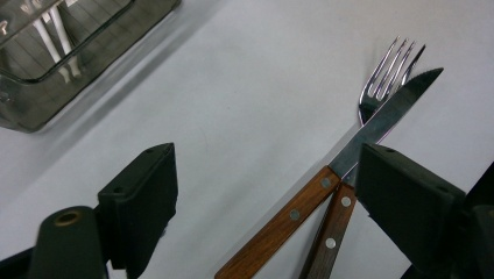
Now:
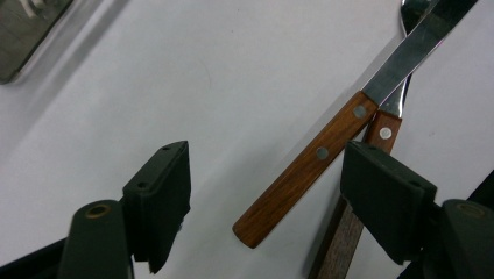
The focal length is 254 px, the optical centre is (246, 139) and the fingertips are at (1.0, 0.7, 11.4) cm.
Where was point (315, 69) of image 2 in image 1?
[292, 144]
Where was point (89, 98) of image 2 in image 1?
[101, 151]
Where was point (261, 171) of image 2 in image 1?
[243, 226]
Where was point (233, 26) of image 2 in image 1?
[230, 104]
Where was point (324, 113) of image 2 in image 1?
[298, 180]
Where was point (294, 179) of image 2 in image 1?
[271, 236]
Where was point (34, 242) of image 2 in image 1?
out of view
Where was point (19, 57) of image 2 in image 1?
[48, 112]
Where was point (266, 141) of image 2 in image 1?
[249, 200]
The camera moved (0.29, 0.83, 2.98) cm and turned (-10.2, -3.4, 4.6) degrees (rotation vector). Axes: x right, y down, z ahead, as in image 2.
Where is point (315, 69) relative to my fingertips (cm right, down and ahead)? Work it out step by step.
Same point in image 1: (292, 144)
Lens distortion: small
Without the rotation = (292, 144) rotated by (10.2, 3.4, -4.6) degrees = (307, 94)
Shift in y = 94 - 69 = 25 px
Pixels from centre = 94 - 139 = -45 px
Depth = (focal length * move down - pixels from centre * move ahead) / shift = (254 * 0.83 - (-45) * 2.98) / 25 = (210.82 - (-134.1)) / 25 = 344.92 / 25 = 13.8 cm
Right of the camera = (x - centre x) * depth / focal length = (315 - 246) * 13.8 / 254 = 3.7 cm
Down from the camera = (y - centre y) * depth / focal length = (69 - 139) * 13.8 / 254 = -3.8 cm
Offset = (right, down, depth) - fingertips = (3.7, -3.8, 13.8) - (1.0, 0.7, 11.4) = (2.7, -4.5, 2.4) cm
If I closed now, would that point be between the fingertips? no
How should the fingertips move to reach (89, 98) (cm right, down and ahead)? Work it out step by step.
Same point in image 1: (101, 151)
Lens distortion: small
Without the rotation = (101, 151) rotated by (10.2, 3.4, -4.6) degrees = (119, 117)
Shift in x = 119 - 89 = 30 px
Pixels from centre = 119 - 246 = -127 px
Depth = (focal length * move right - pixels from centre * move ahead) / shift = (254 * 0.29 - (-127) * 2.98) / 30 = (73.66 - (-378.46)) / 30 = 452.12 / 30 = 15.1 cm
Right of the camera: about -9.5 cm
Down from the camera: about -2.5 cm
Offset = (right, down, depth) - fingertips = (-9.5, -2.5, 15.1) - (1.0, 0.7, 11.4) = (-10.5, -3.2, 3.7) cm
If I closed now, would that point be between the fingertips? no
